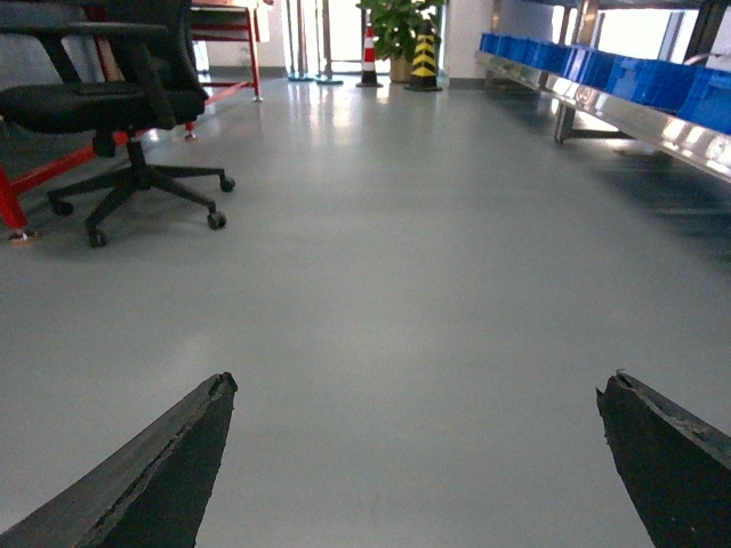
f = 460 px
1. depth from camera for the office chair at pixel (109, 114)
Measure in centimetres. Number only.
128.0
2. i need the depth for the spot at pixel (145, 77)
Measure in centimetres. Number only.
128.6
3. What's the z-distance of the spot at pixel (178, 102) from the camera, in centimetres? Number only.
141.6
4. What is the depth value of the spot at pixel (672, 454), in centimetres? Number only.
7.9
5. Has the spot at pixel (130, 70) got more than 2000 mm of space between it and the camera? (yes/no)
No.
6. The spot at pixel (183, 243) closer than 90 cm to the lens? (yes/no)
No.
